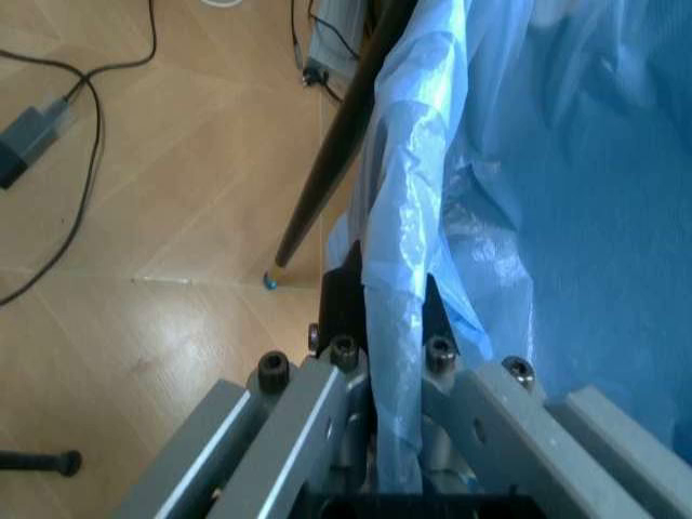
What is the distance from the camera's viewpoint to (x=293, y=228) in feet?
2.054

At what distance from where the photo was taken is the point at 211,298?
30.37 inches

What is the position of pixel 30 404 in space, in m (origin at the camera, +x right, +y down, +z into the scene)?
(-0.572, 0.198, 0.630)

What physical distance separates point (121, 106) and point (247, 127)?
278 mm

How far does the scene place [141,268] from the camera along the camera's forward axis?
73.7 cm

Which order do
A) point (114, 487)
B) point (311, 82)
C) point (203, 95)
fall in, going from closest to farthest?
point (114, 487), point (203, 95), point (311, 82)

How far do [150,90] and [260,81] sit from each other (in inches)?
10.26

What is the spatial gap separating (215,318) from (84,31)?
1.917ft

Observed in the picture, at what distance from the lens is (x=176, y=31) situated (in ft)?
2.866

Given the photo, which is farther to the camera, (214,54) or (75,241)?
(214,54)

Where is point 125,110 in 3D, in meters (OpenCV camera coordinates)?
(-0.503, -0.254, 0.794)

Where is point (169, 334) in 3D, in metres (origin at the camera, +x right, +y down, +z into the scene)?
(-0.369, 0.118, 0.728)

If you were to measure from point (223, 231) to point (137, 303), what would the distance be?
0.208 metres

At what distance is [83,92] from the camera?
2.532ft

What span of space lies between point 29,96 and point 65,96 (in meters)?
0.062

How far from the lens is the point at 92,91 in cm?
77.9

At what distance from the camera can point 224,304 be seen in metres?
0.778

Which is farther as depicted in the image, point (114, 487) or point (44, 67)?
point (44, 67)

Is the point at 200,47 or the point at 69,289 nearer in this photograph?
the point at 69,289

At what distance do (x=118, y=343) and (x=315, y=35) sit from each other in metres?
0.742

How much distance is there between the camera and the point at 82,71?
0.781m

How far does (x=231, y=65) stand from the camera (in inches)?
35.65

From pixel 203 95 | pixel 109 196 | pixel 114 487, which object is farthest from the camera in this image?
pixel 203 95
